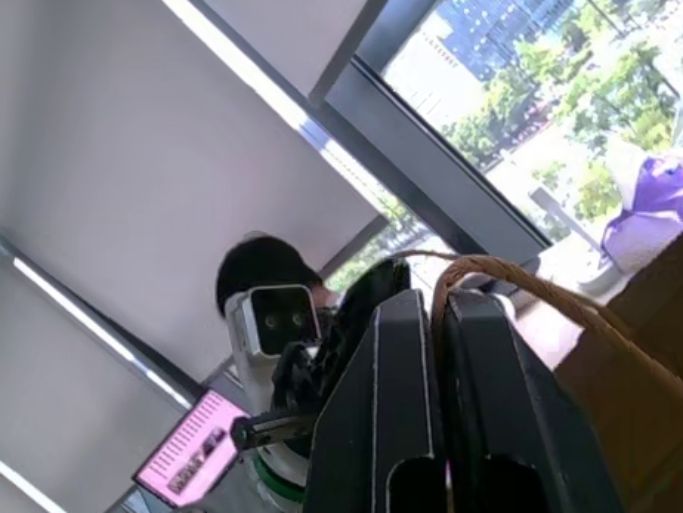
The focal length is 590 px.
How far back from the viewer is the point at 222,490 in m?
0.32

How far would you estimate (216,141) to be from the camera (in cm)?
136.5

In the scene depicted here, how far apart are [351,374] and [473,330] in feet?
0.06

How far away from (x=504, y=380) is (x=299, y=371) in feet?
0.71

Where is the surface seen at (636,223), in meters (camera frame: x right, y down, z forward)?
(0.297, -0.033, 0.568)

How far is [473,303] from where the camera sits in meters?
0.09

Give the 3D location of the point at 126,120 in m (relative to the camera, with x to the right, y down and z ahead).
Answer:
(-0.507, -0.322, 1.421)

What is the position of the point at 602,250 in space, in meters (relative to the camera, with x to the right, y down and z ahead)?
(0.290, -0.007, 0.630)

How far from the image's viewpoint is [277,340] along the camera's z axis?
31.8 cm

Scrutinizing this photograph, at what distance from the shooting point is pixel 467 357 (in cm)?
7.4

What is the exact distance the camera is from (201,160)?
4.620 feet

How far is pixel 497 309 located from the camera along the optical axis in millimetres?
85

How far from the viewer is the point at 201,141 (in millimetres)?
1379

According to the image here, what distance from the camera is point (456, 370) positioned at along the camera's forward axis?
0.244 feet
